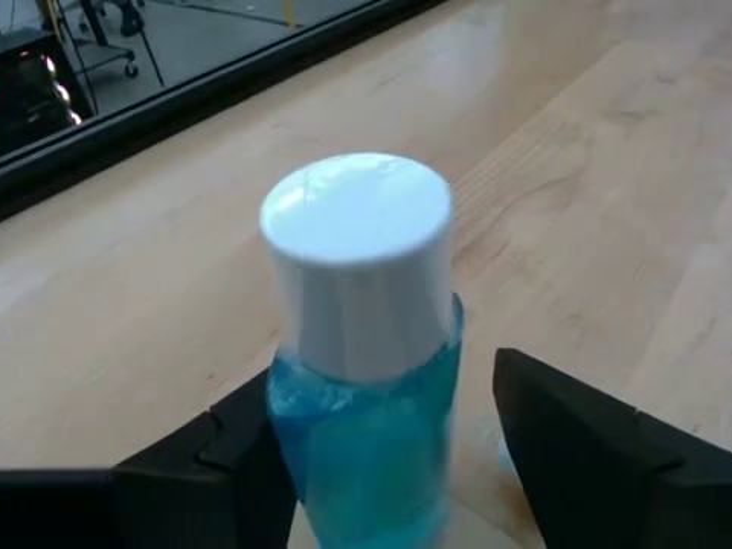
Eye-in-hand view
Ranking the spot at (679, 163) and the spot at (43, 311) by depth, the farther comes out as the spot at (679, 163).
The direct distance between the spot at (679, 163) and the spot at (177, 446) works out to 23.4 cm.
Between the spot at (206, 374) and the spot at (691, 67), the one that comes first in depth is the spot at (206, 374).
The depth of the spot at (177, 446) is 6.4 cm.
